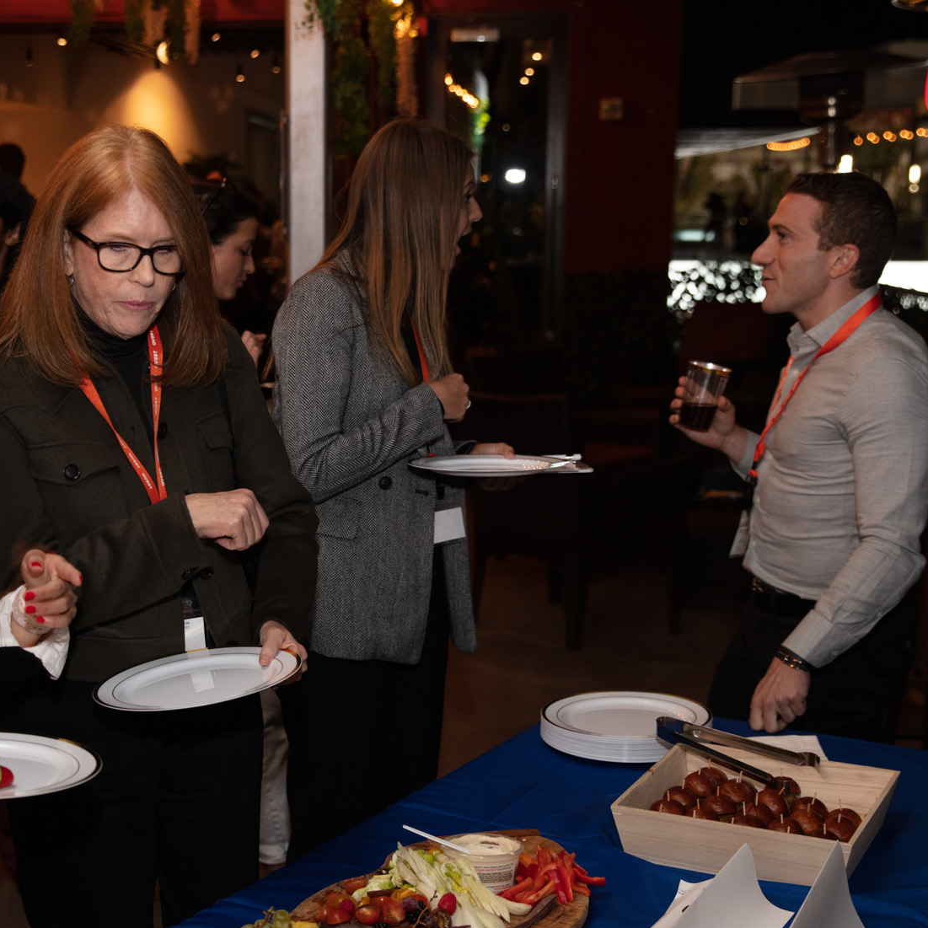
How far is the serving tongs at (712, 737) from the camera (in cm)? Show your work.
Endpoints: (655, 724), (817, 766)
Real span ≈ 25.7 cm
Apparent span = √((817 − 655)² + (766 − 724)²) = 167 px
Focal length ≈ 1300 px
Distance from the camera = focal length × real span / apparent span = 1300 × 25.7 / 167 = 200.1 cm
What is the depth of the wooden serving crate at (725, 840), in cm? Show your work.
Endpoints: (619, 796), (879, 831)
Real span ≈ 35.2 cm
Apparent span = √((879 − 619)² + (831 − 796)²) = 262 px
Distance from the camera = focal length × real span / apparent span = 1300 × 35.2 / 262 = 174.7 cm
